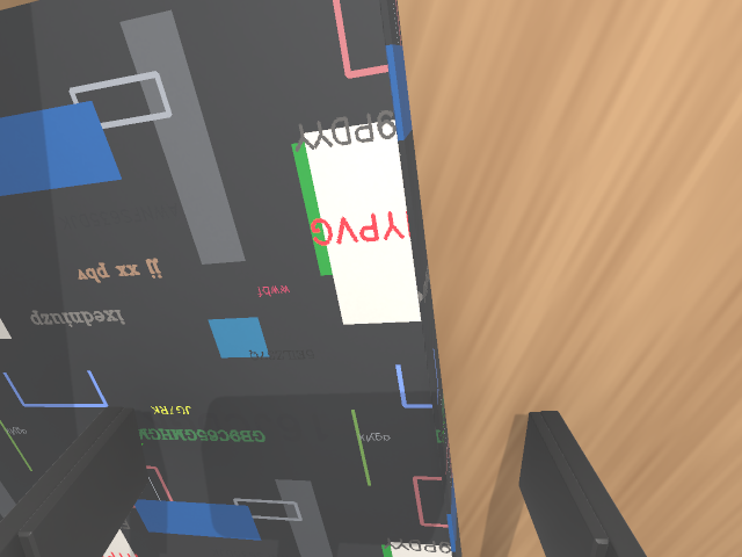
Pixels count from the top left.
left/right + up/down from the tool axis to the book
Left by 21 mm; up by 44 mm

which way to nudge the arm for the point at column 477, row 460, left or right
Right

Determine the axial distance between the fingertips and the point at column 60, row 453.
Around 17 mm

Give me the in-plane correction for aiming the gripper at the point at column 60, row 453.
Left by 81 mm; down by 18 mm

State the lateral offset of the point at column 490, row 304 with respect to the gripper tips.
Right by 36 mm

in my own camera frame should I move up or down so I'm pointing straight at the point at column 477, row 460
Down

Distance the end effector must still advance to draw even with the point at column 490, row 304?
Around 5 mm

